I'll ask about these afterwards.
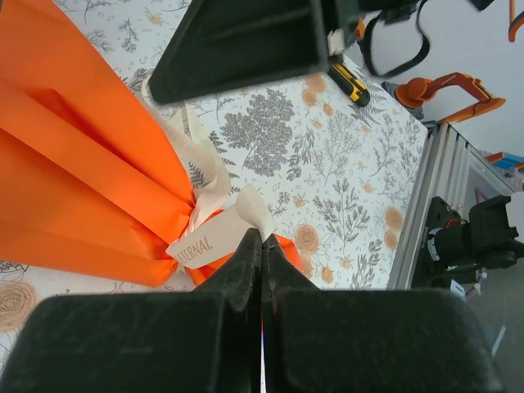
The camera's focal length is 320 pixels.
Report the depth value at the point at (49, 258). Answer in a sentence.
The point at (49, 258) sits 0.260 m from the camera.
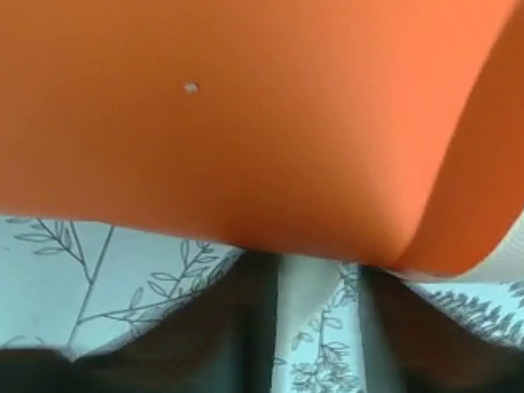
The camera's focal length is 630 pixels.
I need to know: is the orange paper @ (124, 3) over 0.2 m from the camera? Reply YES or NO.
NO.
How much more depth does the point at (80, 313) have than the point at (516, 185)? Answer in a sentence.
Relative to the camera, the point at (80, 313) is deeper than the point at (516, 185) by 0.060 m.
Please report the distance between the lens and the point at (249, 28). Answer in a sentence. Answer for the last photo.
The estimated depth of the point at (249, 28) from the camera is 0.109 m.
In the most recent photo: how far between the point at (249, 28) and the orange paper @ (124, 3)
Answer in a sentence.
A straight line from the point at (249, 28) to the orange paper @ (124, 3) would be 0.022 m long.
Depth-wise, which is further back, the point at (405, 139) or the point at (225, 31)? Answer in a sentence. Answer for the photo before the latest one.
Checking the point at (405, 139) against the point at (225, 31), the farther from the camera turns out to be the point at (405, 139).
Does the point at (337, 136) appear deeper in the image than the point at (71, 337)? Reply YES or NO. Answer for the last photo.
NO.
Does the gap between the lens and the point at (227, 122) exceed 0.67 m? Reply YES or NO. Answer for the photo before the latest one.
NO.
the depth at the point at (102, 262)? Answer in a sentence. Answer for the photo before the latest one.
By my estimate, the point at (102, 262) is 0.272 m from the camera.
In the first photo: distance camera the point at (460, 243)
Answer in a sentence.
The point at (460, 243) sits 0.478 m from the camera.
